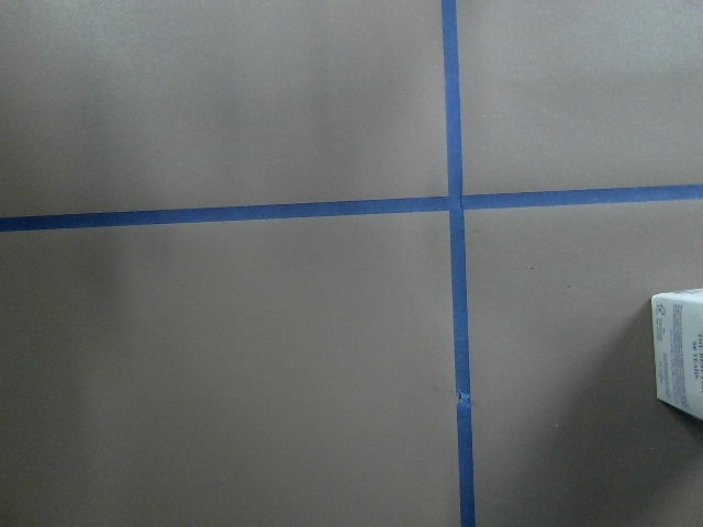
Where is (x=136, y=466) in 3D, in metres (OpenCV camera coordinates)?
(-0.152, 0.141, 0.361)

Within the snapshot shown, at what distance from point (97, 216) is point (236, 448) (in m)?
0.190

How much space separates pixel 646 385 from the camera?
1.122 feet

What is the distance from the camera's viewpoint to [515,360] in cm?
34.6

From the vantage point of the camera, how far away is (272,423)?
13.99 inches

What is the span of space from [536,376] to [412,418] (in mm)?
89

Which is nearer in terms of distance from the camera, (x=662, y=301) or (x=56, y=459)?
(x=662, y=301)

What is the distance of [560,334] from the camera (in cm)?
34.4

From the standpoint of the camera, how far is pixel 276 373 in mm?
355

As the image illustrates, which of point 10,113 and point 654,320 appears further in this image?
point 10,113

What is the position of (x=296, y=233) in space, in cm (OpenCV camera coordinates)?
(-3.9, -2.3, 35.2)

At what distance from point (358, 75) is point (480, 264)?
153 millimetres

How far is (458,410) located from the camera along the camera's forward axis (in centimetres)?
34.9

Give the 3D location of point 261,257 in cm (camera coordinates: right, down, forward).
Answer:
(-6.2, -0.6, 35.3)

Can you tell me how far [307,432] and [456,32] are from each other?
29.1 centimetres

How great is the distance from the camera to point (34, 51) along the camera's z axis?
0.359 m

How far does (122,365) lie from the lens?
14.17 inches

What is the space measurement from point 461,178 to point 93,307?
272mm

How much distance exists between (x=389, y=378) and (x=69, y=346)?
0.744 feet

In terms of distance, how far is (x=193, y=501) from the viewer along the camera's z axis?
1.179 feet
